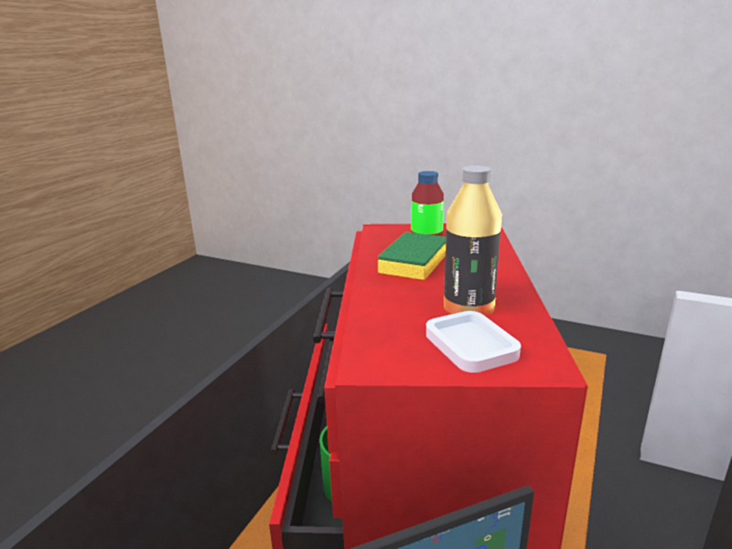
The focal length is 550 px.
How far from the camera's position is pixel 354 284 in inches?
28.17

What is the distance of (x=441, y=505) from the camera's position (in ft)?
1.849

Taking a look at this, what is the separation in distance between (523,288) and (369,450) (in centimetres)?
29.2

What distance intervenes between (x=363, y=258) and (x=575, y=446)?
0.388 meters

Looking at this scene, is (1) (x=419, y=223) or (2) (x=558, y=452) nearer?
(2) (x=558, y=452)

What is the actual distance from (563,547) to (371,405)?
564mm

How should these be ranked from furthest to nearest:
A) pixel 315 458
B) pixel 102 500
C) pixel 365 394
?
pixel 102 500 → pixel 315 458 → pixel 365 394

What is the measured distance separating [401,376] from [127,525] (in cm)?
67.3

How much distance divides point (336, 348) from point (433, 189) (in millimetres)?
337

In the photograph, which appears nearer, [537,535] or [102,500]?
[537,535]

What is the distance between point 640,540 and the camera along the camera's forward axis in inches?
73.35

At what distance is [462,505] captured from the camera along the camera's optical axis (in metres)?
0.562

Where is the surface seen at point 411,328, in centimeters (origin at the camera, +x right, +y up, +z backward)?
(5.0, -5.9, -60.6)

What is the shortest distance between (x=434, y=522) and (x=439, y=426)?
0.336 ft

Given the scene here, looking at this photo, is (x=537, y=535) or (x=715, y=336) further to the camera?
(x=715, y=336)

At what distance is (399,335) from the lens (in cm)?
59.2

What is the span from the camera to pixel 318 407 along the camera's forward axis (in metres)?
0.845

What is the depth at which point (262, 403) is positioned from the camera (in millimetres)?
1250

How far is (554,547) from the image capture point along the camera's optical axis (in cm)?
58.0

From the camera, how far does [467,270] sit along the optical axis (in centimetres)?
60.0

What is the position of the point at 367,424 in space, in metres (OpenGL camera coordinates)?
(0.001, -0.144, -0.526)

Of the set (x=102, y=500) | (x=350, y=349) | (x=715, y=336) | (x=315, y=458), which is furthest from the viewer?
(x=715, y=336)

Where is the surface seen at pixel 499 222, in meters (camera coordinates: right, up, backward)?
(0.143, 0.056, -0.589)
